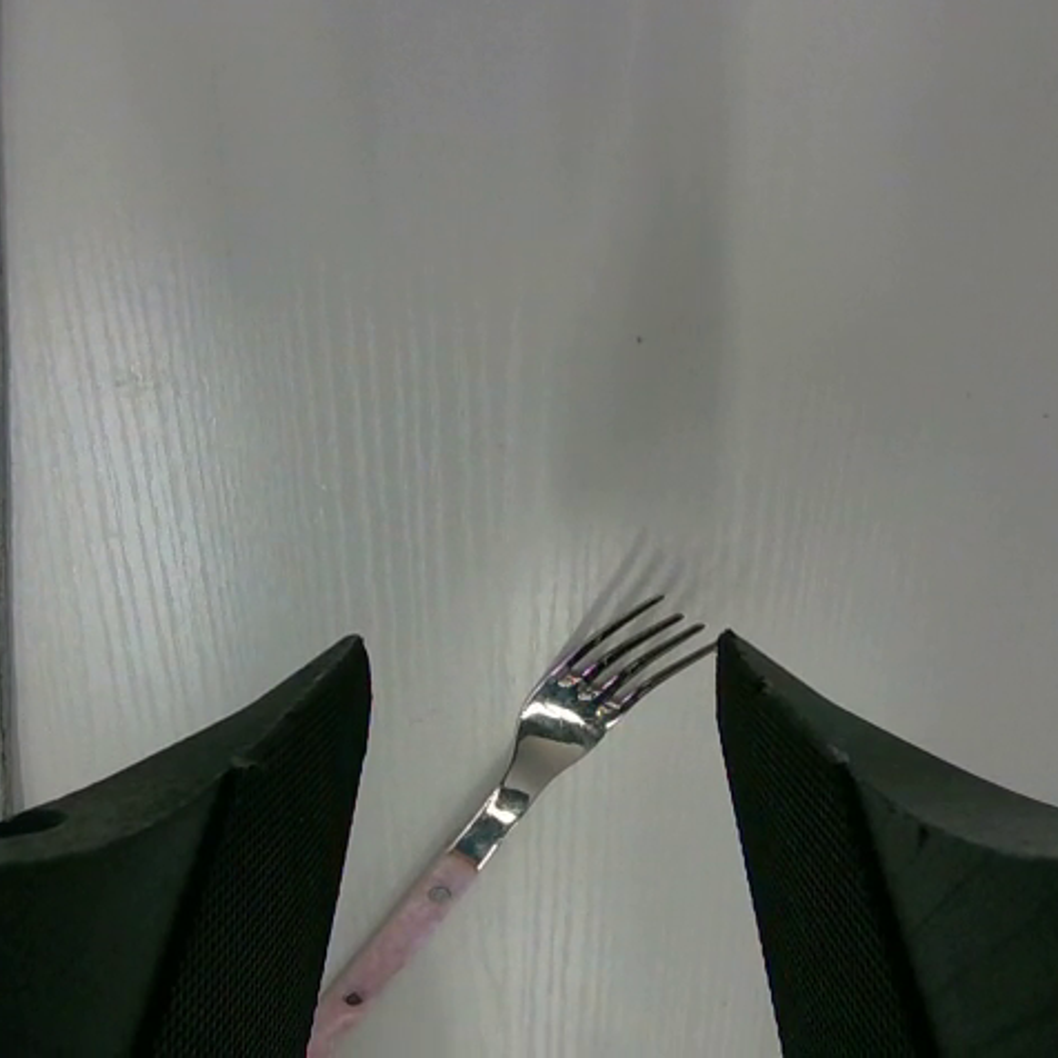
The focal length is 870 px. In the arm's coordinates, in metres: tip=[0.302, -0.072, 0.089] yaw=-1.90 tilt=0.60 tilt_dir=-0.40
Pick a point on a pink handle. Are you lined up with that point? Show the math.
Pink handle: at (407, 930)
Going straight down, the gripper lands at: (525, 526)
Gap right in the image ~ -0.036 m
Gap up in the image ~ -0.121 m
Image right, in the arm's axes = (cos(yaw), sin(yaw)) = (cos(-1.90), sin(-1.90)) = (-0.323, -0.946)
Image up, in the arm's axes = (-sin(yaw), cos(yaw)) = (0.946, -0.323)
Move = gap right * image right + gap up * image up = -0.036 * (-0.323, -0.946) + (-0.121) * (0.946, -0.323) = (-0.103, 0.073) m
Target = tip + move = (0.302, -0.072) + (-0.103, 0.073) = (0.199, 0.001) m
Length of the move = sqrt((-0.103)**2 + 0.073**2) = 0.126 m
Lined up (within 0.02 m)? 0.126 >= 0.02, so no
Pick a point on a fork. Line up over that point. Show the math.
Fork: at (605, 674)
Going straight down, the gripper lands at: (525, 526)
Gap right in the image ~ 0.021 m
Gap up in the image ~ -0.043 m
Image right, in the arm's axes = (cos(yaw), sin(yaw)) = (cos(-1.90), sin(-1.90)) = (-0.323, -0.946)
Image up, in the arm's axes = (-sin(yaw), cos(yaw)) = (0.946, -0.323)
Move = gap right * image right + gap up * image up = 0.021 * (-0.323, -0.946) + (-0.043) * (0.946, -0.323) = (-0.047, -0.006) m
Target = tip + move = (0.302, -0.072) + (-0.047, -0.006) = (0.255, -0.078) m
Length of the move = sqrt((-0.047)**2 + (-0.006)**2) = 0.047 m
Lined up to begin with (within 0.02 m)? 0.047 >= 0.02, so no
